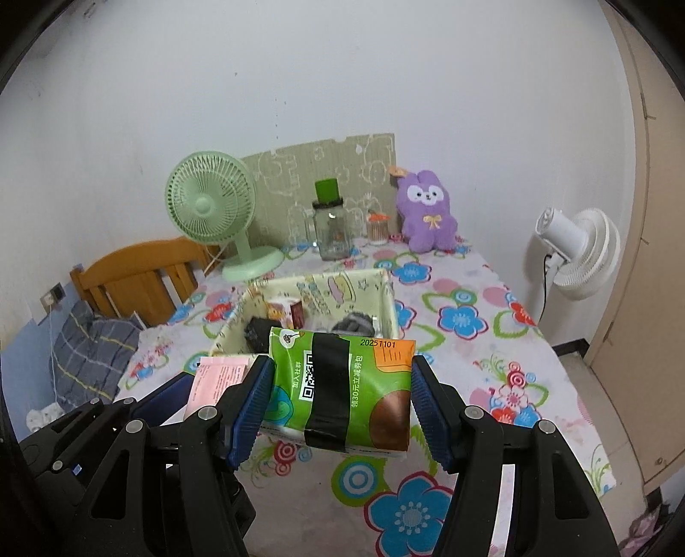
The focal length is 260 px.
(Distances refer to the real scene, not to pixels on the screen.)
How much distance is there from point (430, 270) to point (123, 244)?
1.056 meters

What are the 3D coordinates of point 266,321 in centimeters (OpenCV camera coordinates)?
(-9.4, 3.6, 32.5)

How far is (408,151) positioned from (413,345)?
648mm

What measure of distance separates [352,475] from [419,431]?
85 millimetres

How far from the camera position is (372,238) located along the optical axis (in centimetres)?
65.9

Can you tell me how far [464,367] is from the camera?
30.3 centimetres

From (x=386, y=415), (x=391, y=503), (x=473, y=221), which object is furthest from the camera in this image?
(x=473, y=221)

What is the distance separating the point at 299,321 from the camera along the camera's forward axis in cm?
34.6

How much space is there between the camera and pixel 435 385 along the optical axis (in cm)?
9.0

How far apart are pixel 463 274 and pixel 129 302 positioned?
3.964 feet

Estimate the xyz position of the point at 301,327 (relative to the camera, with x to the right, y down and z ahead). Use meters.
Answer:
(-0.052, 0.046, 0.347)

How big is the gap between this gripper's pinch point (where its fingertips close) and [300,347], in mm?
24

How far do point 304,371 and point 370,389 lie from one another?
31mm

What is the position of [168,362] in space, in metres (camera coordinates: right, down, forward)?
(-0.307, 0.124, 0.389)

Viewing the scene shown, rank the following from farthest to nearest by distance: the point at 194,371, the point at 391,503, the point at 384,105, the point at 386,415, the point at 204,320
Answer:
the point at 384,105 → the point at 204,320 → the point at 194,371 → the point at 391,503 → the point at 386,415

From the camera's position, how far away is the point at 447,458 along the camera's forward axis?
0.206 ft

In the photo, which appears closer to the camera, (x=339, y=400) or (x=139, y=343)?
(x=339, y=400)

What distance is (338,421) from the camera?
100 mm

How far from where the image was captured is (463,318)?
1.249ft

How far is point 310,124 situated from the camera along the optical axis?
57.8cm

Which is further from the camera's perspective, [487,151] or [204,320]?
[487,151]

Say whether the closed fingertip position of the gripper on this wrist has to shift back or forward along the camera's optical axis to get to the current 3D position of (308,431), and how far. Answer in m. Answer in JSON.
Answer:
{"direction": "back", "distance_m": 0.029}

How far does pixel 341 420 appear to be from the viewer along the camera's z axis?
0.100 metres

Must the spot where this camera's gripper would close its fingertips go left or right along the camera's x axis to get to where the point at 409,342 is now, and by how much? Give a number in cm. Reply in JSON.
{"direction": "right", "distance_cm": 3.0}

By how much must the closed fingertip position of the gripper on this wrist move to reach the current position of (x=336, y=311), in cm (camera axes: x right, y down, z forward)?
(-0.7, -1.1, 24.8)

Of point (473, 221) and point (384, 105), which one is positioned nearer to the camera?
point (384, 105)

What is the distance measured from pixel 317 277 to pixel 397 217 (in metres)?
0.438
